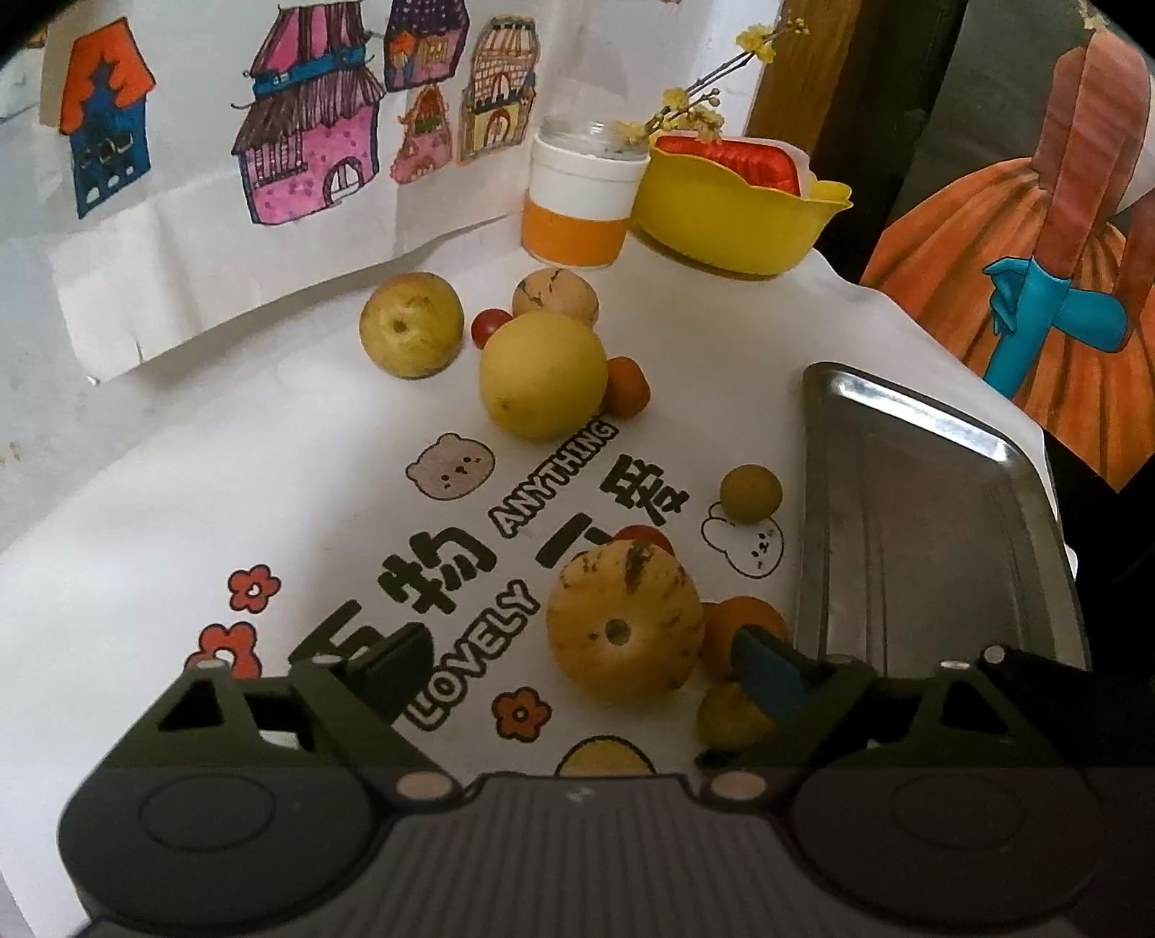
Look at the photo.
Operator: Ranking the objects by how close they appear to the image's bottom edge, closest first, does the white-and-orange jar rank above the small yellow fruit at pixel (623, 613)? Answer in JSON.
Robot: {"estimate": "no"}
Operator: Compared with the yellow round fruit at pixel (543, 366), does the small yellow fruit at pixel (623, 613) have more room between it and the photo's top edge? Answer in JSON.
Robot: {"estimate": "yes"}
